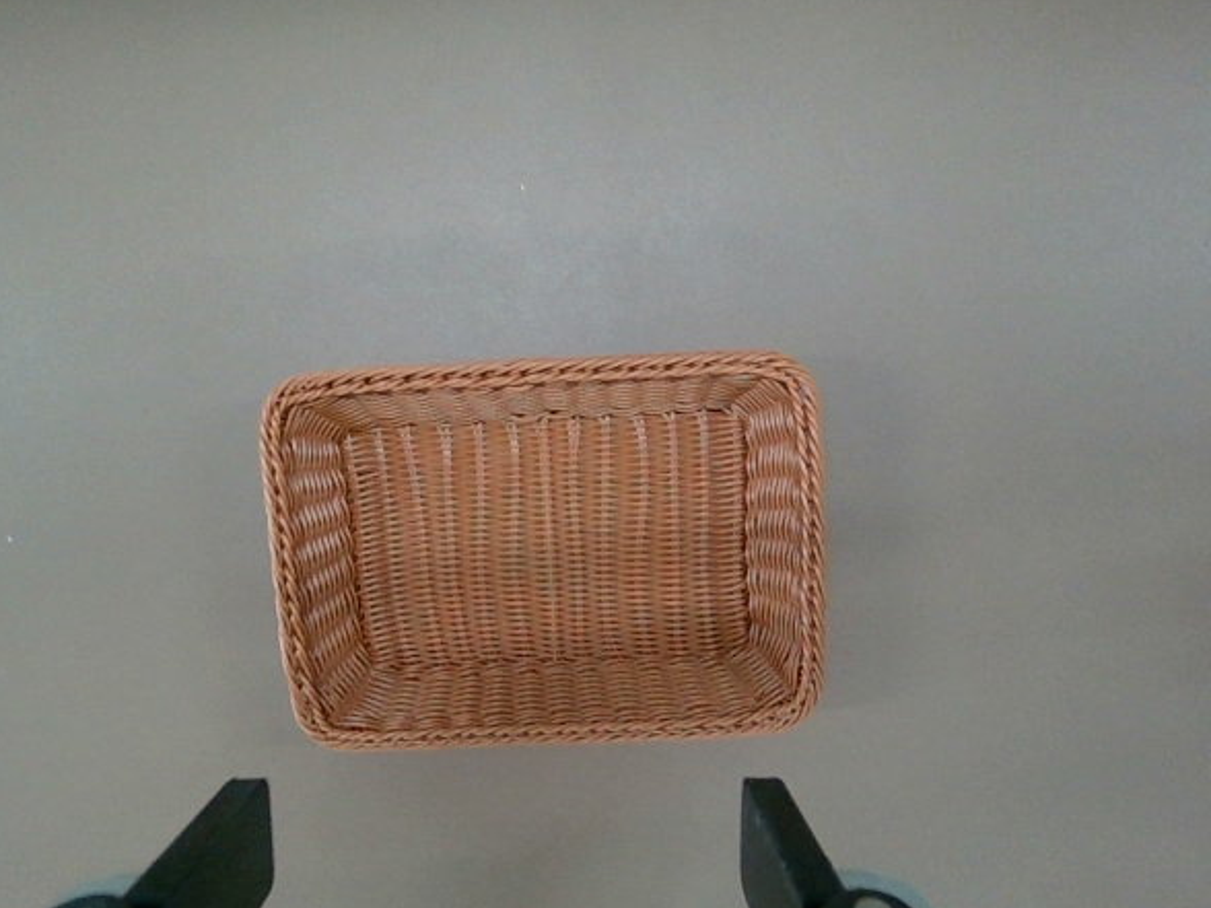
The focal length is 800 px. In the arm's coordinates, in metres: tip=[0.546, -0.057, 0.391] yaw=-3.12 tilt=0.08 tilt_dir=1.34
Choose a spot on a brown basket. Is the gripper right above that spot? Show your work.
Brown basket: pixel (532, 548)
Spot straight below the gripper: (555, 490)
Gap right in the picture ≈ -0.017 m
Gap up in the picture ≈ -0.041 m
Picture right, in the arm's axes = (cos(yaw), sin(yaw)) = (cos(-3.12), sin(-3.12)) = (-1.000, -0.022)
Picture up, in the arm's axes = (-sin(yaw), cos(yaw)) = (0.022, -1.000)
Move = gap right · picture right + gap up · picture up = -0.017 · (-1.000, -0.022) + (-0.041) · (0.022, -1.000) = (0.016, 0.041) m
Goal = tip + move = (0.546, -0.057) + (0.016, 0.041) = (0.562, -0.016) m
Distance to move = √(0.016² + 0.041²) = 0.044 m
Lined up (within 0.02 m)? 0.044 ≥ 0.02, so no
